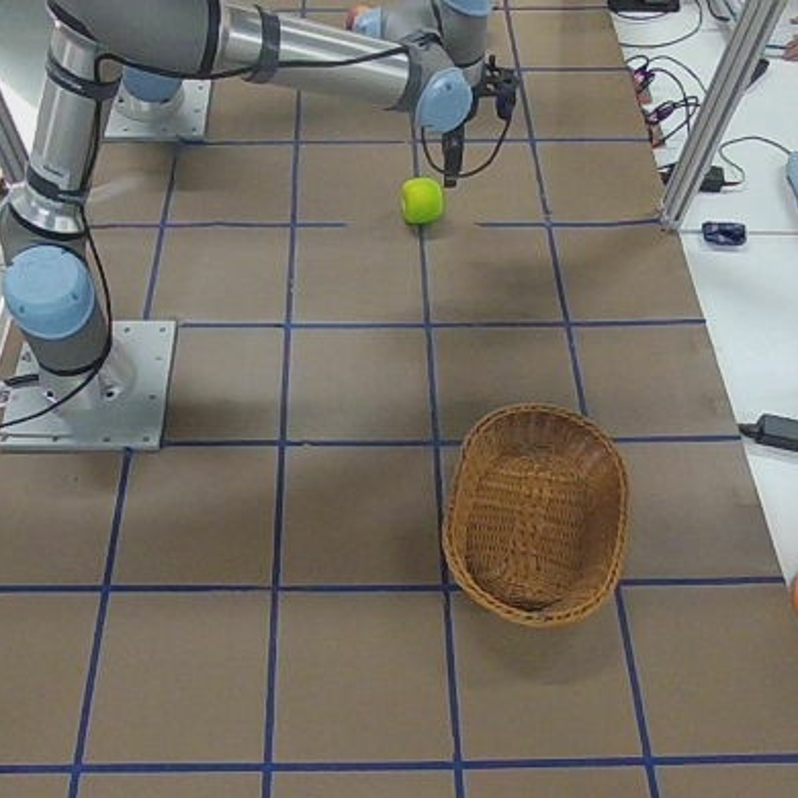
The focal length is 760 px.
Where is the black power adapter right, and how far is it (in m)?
(774, 430), 1.253 m
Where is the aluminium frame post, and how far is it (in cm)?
(751, 41), 109.9 cm
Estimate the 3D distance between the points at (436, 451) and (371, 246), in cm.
45.6
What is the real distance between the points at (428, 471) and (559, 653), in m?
0.327
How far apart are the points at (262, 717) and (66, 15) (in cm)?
87.2
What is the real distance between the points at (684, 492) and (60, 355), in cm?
93.9
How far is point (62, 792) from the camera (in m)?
0.932
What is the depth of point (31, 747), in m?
0.958
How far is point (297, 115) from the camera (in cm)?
157.4
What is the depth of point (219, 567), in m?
1.081
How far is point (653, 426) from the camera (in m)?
1.190
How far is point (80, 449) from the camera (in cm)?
117.6
